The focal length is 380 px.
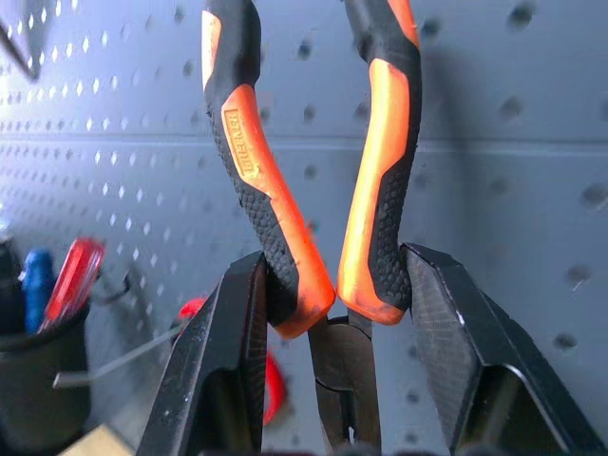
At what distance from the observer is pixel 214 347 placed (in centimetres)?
6.5

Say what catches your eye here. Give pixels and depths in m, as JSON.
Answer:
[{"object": "pliers", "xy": [281, 206], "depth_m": 0.085}]

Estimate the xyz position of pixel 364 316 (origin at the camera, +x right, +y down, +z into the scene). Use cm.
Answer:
(1.5, 2.1, 9.0)

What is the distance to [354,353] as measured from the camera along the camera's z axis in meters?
0.091

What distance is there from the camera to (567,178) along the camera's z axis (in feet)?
0.370

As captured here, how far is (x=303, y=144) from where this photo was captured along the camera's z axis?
0.158m

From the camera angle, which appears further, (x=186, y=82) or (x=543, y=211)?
(x=186, y=82)

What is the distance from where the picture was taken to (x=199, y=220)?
0.708ft

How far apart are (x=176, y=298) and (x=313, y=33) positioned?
189mm

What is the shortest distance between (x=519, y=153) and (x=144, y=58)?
0.193 meters

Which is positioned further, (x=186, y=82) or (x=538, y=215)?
(x=186, y=82)

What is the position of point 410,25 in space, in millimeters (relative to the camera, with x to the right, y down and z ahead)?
(25, -46, 85)

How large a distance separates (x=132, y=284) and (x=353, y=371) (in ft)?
0.795

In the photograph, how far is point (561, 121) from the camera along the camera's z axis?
0.109m

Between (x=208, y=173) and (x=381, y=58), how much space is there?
5.29 inches

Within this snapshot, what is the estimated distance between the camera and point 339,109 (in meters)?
0.144

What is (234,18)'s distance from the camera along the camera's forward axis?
0.088 m

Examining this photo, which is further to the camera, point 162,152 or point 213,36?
point 162,152
